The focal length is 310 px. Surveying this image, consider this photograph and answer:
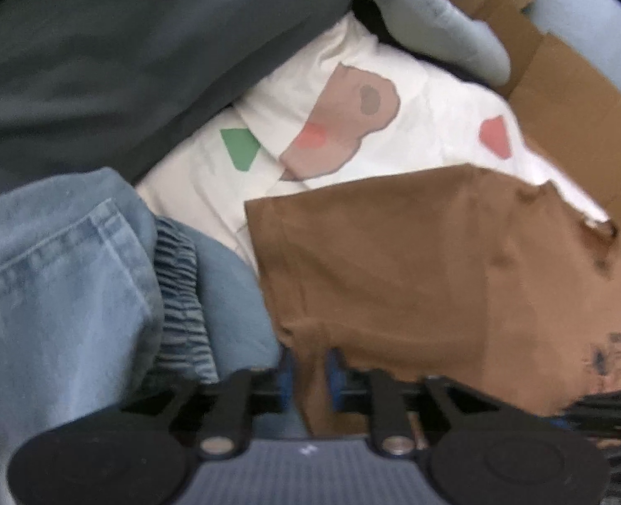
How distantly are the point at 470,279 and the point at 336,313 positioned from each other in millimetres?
111

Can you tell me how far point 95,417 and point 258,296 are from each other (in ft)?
0.424

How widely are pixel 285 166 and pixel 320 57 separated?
13.0cm

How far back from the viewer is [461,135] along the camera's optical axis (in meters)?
0.268

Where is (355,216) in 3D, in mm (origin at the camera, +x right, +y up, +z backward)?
(33, 27, -227)

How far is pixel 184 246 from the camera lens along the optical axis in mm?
171

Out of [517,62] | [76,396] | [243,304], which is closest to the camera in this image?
[76,396]

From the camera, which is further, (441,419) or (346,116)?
(346,116)

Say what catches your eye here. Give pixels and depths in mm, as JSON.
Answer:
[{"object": "white patterned bedsheet", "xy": [436, 126], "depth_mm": 265}, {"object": "soft brown cotton T-shirt", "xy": [415, 272], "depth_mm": 210}]

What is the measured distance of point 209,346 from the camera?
0.485 ft

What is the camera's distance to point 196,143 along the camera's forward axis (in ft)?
0.827

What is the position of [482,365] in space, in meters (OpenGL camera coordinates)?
(0.124, -0.077, -0.185)

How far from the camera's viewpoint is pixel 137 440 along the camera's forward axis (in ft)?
0.169

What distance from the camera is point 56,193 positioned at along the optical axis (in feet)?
0.374

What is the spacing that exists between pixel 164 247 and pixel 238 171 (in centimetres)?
10.7

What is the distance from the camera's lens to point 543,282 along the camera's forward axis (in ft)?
0.766

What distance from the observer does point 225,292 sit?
17.4 centimetres

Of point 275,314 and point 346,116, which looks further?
point 346,116
